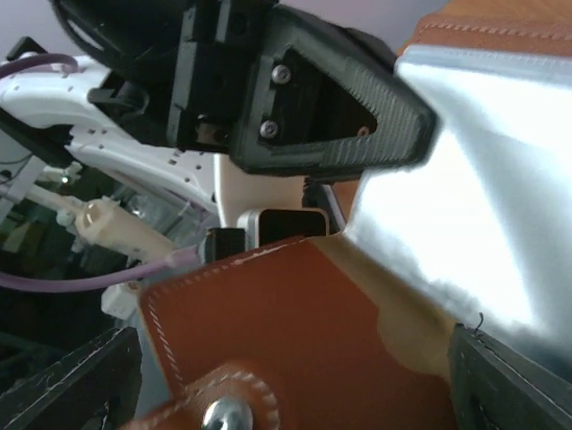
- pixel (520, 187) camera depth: 0.094 m
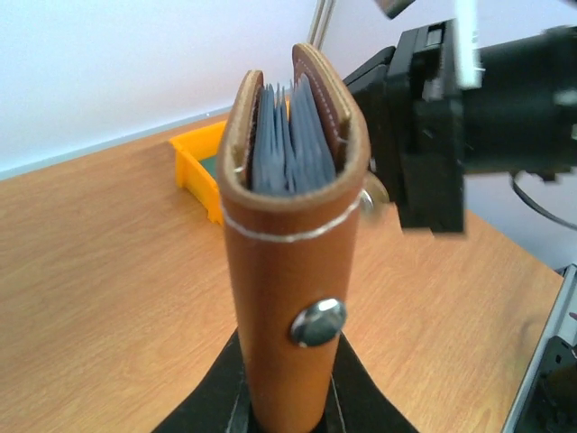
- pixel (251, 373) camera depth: 0.058 m
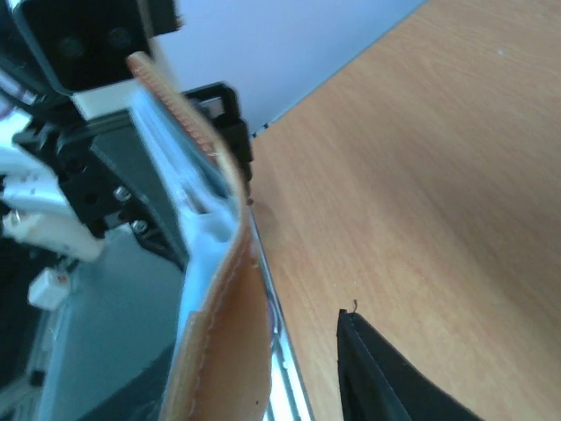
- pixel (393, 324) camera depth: 0.337 m
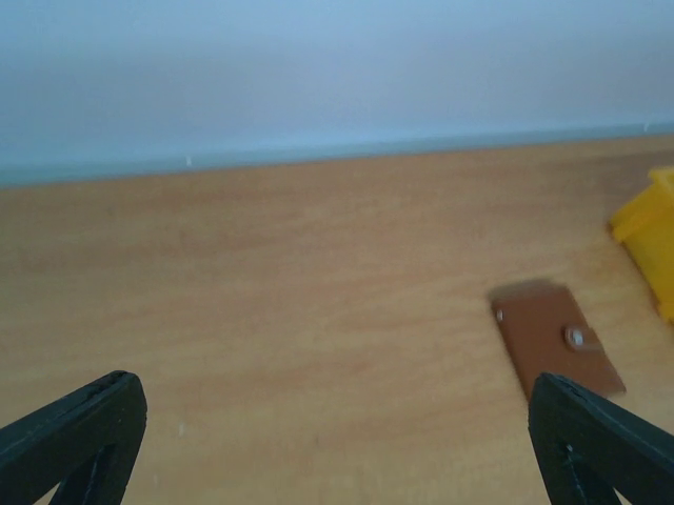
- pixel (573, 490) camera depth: 0.079 m
